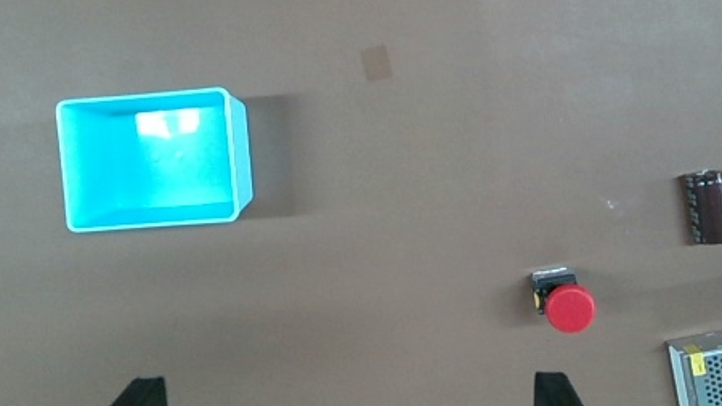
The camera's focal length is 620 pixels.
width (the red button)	0.038 metres
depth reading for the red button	0.488 metres
